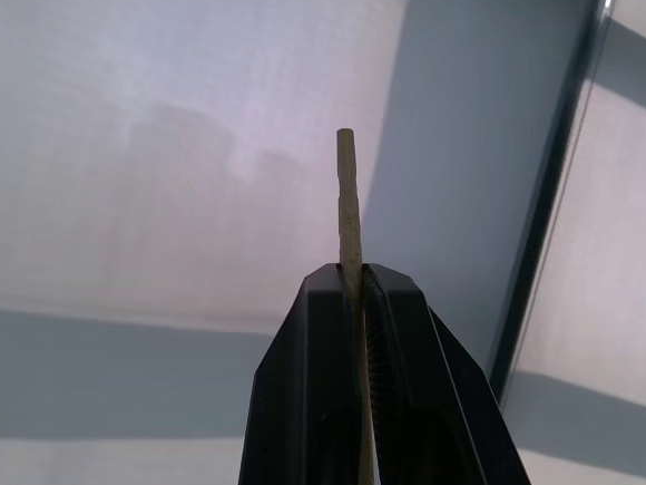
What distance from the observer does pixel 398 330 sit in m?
0.070

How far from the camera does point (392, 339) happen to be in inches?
2.72

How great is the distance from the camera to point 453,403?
61 millimetres

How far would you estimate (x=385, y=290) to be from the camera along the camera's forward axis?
7.7cm

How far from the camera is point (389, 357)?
0.225 feet

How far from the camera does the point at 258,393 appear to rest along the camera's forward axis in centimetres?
6.5

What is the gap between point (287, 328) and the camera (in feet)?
0.246
